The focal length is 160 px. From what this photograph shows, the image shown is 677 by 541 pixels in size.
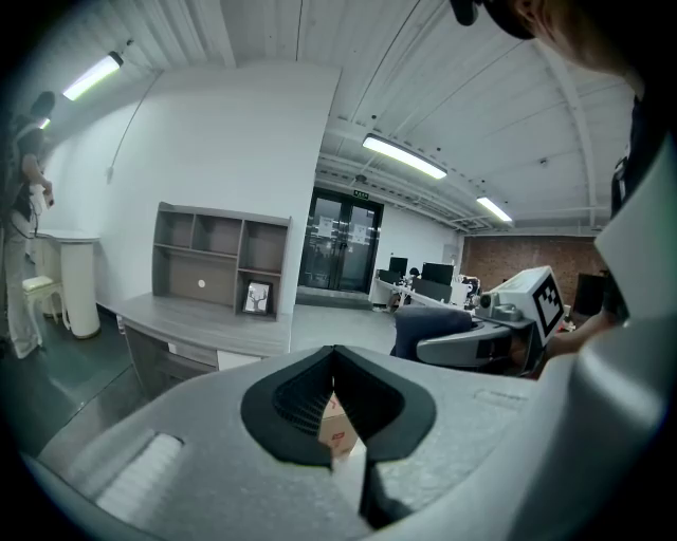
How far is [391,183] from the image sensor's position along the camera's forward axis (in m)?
2.931

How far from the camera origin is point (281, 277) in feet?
2.819

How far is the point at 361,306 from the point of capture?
379.3cm

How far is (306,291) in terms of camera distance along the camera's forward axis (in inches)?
142.00

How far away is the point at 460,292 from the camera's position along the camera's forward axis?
183.9cm

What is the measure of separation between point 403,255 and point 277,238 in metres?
3.913

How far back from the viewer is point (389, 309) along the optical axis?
3.858 metres

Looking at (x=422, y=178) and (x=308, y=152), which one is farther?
(x=422, y=178)

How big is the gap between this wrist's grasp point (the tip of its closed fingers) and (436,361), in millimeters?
103

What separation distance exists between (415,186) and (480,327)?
356.3 centimetres

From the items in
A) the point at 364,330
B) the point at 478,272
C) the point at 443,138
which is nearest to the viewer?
the point at 443,138

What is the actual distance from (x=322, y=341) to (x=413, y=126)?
122.71 inches

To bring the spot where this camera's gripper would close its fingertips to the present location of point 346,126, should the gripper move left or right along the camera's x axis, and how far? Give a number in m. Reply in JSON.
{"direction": "right", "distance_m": 0.116}

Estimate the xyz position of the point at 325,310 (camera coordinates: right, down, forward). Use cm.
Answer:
(-25.0, 90.8, 333.8)

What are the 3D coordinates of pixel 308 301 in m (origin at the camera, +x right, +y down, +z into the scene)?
(-0.644, 0.767, 3.520)

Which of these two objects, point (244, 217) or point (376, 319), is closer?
point (244, 217)

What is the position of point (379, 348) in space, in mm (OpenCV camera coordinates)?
(604, 1156, 2109)

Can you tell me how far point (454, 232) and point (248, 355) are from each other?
5960 mm

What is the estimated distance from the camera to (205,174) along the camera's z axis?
804 mm

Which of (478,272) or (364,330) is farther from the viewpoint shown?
(478,272)

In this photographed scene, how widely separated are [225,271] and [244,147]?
2.790ft

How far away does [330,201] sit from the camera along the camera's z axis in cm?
364.5

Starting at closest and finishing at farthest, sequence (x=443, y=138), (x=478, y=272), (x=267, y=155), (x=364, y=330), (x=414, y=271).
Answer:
(x=267, y=155)
(x=443, y=138)
(x=364, y=330)
(x=414, y=271)
(x=478, y=272)

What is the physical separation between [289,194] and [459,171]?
117.54 inches

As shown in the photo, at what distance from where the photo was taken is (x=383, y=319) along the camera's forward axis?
10.672 ft

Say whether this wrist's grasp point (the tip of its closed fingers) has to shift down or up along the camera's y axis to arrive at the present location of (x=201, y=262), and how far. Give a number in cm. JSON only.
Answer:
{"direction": "up", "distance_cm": 8.7}

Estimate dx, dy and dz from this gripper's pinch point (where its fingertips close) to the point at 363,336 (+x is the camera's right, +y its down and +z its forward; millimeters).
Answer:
(409, 1041, 2289)
